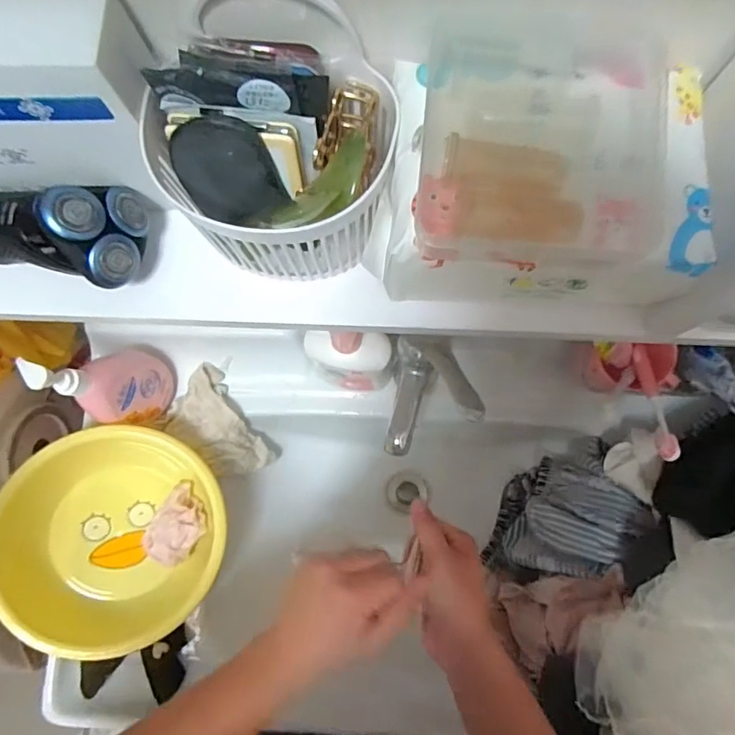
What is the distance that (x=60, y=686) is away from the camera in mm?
558

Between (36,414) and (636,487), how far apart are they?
72.8cm

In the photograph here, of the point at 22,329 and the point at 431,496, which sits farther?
the point at 431,496

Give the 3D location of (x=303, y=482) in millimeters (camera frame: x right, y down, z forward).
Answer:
(-95, 170, 764)

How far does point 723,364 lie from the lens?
515 mm

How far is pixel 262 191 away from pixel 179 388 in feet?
1.50

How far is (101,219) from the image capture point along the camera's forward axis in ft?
0.91

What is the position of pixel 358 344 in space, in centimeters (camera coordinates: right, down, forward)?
(-0.9, -2.4, 54.9)

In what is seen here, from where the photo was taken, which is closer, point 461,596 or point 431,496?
point 461,596

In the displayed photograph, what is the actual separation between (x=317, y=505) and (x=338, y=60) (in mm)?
617

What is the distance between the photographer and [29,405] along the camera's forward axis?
0.66 metres

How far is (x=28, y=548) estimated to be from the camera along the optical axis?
0.55 metres

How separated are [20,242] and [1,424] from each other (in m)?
0.46

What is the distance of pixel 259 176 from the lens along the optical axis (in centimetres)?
25.5

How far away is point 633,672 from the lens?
43.5 cm

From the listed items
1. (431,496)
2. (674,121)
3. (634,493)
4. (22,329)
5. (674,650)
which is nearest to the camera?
(674,121)

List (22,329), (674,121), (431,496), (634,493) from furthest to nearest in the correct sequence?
1. (431,496)
2. (22,329)
3. (634,493)
4. (674,121)

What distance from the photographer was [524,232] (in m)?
0.23

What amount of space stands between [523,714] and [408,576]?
0.14 metres

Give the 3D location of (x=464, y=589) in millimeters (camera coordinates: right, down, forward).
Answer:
(83, 190, 444)

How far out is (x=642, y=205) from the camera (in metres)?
0.23

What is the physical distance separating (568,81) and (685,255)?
0.09m

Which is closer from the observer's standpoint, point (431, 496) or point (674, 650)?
point (674, 650)
